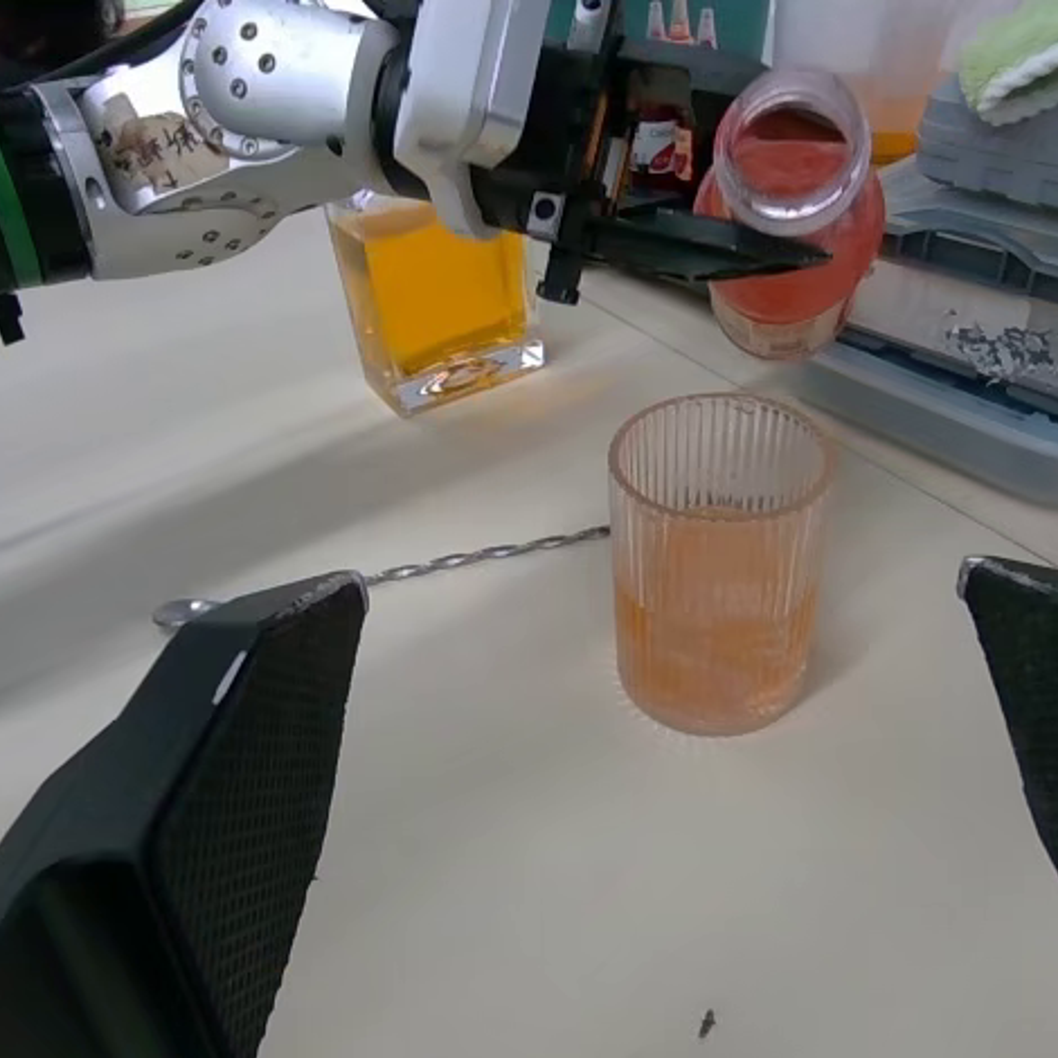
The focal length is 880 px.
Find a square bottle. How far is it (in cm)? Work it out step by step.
Position in the image: (431, 296)
Edge pixels: (352, 319), (529, 278)
Size in pixels = √((529 − 352)² + (319 − 278)²) = 182 px
Actual size ≈ 9.2 cm
Depth = focal length × actual size / size in pixels = 880 × 9.2 / 182 = 44.5 cm
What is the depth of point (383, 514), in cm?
39.2
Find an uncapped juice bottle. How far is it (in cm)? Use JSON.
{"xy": [788, 208], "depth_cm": 26.0}
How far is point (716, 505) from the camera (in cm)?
30.6
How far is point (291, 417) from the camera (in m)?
0.46
